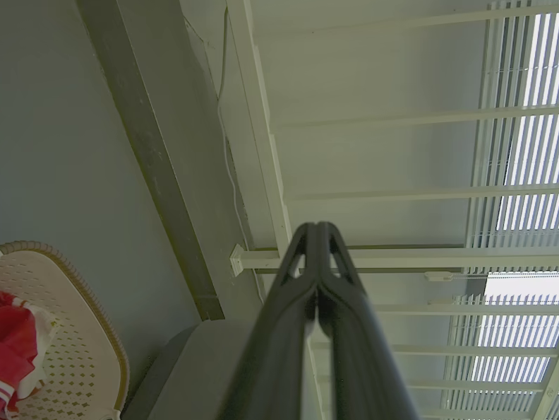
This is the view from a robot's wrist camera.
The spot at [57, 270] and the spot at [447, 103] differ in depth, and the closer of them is the spot at [57, 270].
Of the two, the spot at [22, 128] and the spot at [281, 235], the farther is the spot at [281, 235].
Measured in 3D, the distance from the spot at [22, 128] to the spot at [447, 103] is 844 millimeters.
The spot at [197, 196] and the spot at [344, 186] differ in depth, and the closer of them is the spot at [197, 196].
